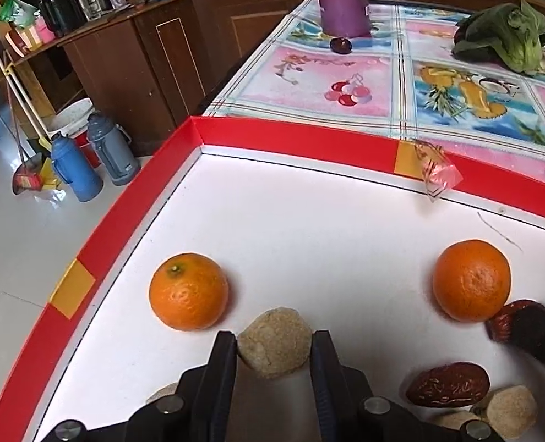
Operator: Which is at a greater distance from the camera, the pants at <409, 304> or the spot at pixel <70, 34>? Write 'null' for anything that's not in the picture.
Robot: null
Operator: Which is nearer to us in this shot, the spot at pixel <70, 432> or the spot at pixel <137, 66>?
Robot: the spot at pixel <70, 432>
Operator: farther from camera: the spot at pixel <116, 87> or the spot at pixel <147, 147>?
Robot: the spot at pixel <147, 147>
Operator: Give the pixel coordinates of a tan round fruit. Write 'null' for anything that's not in the picture.
Robot: <274, 343>
Operator: Find the red-rimmed tray and give the pixel. Write 'null' for anything that's not in the picture.
Robot: <296, 137>
